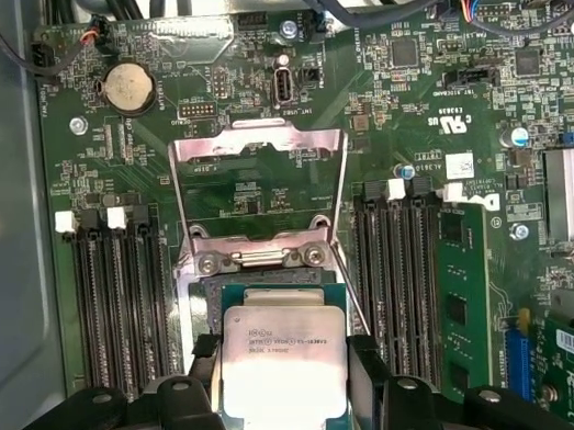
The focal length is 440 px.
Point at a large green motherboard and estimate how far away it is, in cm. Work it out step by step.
Location: (429, 95)
Endpoints: (49, 204), (548, 204)
Span in pixels = 548 - 49 = 499 px
True span ≈ 22.6 cm
Distance from the camera = focal length × true span / span in pixels = 440 × 22.6 / 499 = 19.9 cm
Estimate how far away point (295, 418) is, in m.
0.147
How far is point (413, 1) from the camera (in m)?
0.188
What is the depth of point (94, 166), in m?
0.189
